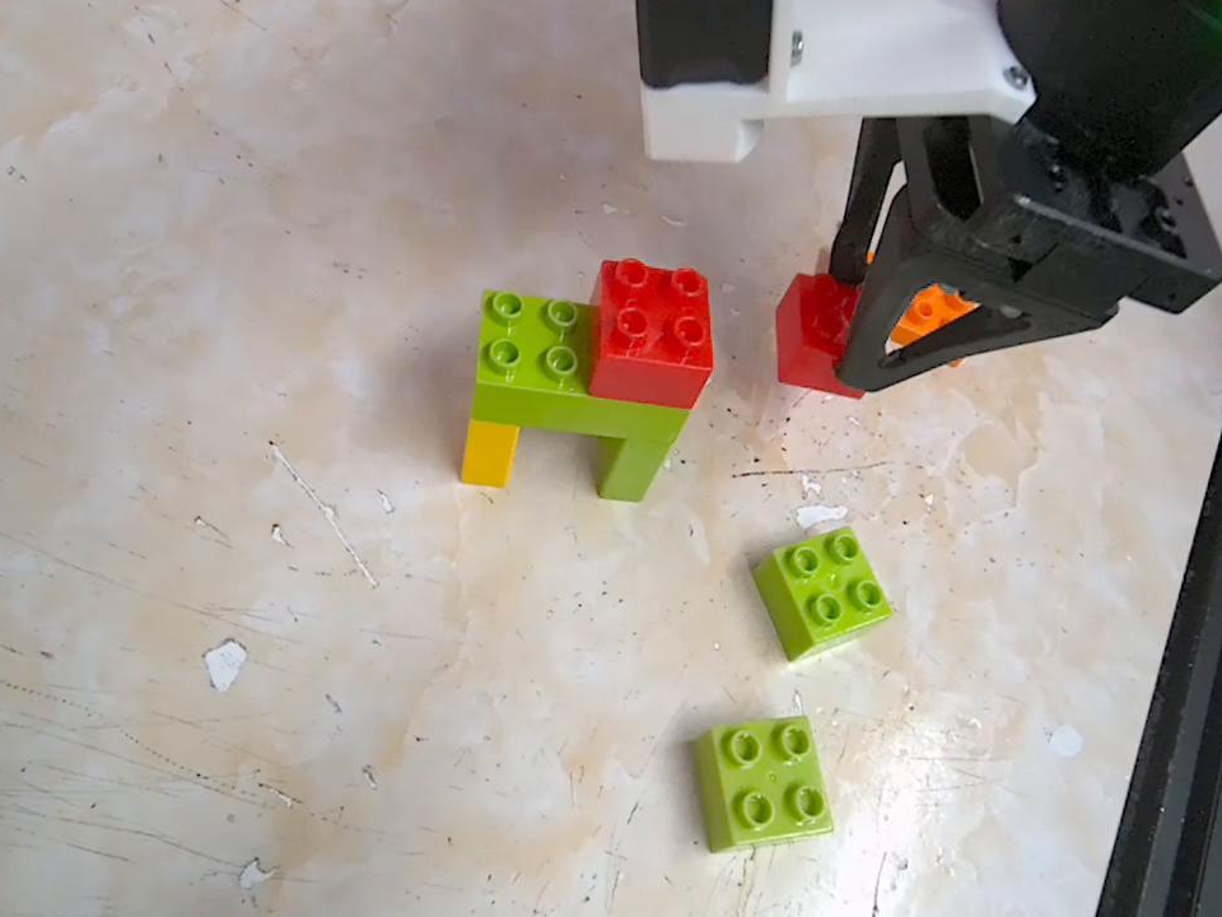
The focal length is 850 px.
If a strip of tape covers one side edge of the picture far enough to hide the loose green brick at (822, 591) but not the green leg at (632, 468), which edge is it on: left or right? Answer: right
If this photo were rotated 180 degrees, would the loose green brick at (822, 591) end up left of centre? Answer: yes
